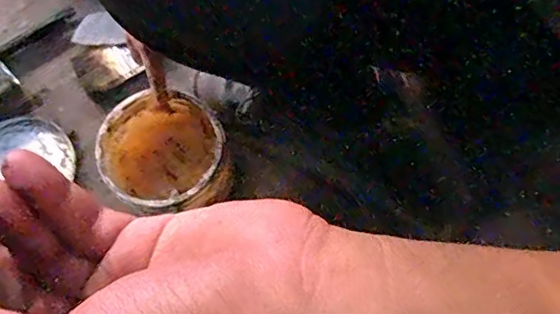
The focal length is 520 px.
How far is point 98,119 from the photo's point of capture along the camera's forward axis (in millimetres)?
783

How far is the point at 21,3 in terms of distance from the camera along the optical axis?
2.794 feet

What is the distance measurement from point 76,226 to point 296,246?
0.084m

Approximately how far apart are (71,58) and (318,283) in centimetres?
75.2

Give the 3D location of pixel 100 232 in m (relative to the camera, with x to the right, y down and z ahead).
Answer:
(-0.064, 0.027, 0.188)

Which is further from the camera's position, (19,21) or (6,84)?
(19,21)

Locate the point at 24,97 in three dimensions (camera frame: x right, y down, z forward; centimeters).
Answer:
(-39.5, -9.2, 80.7)

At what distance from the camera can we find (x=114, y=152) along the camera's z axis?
69.9 centimetres

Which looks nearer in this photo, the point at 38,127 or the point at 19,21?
the point at 38,127

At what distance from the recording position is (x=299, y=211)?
167mm

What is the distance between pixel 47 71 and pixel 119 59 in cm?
12.6

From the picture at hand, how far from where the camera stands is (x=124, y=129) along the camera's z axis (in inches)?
27.62

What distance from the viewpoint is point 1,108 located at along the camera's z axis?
794 millimetres

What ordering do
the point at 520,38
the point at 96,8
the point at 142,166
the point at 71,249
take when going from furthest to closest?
the point at 96,8 → the point at 142,166 → the point at 520,38 → the point at 71,249

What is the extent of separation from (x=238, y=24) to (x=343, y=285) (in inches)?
10.98

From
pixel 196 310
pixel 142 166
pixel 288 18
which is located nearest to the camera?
pixel 196 310

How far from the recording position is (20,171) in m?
0.170

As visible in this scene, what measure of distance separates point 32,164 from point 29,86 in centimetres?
71.2

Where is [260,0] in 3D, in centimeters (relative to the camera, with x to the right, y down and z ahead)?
(-1.4, -11.5, 38.3)

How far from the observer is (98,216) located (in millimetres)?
189

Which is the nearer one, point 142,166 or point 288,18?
point 288,18

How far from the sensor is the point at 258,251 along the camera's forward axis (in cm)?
14.9

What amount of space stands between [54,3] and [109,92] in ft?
0.719
